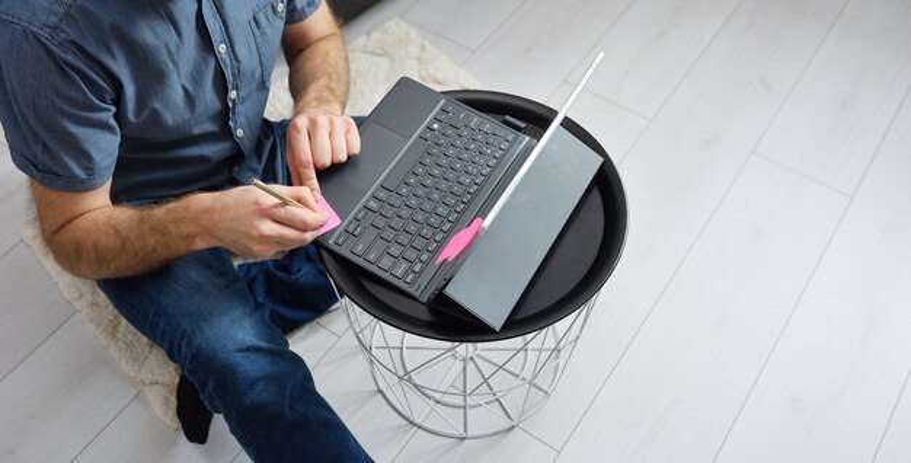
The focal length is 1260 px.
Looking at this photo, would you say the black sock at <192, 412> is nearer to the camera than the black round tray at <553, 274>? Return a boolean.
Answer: False
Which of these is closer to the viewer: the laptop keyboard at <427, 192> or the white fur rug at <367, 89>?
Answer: laptop keyboard
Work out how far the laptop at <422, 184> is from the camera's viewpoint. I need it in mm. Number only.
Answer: 1604
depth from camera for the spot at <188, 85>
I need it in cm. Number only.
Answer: 160
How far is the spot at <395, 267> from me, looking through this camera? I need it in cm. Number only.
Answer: 154
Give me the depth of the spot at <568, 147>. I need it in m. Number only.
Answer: 1.63
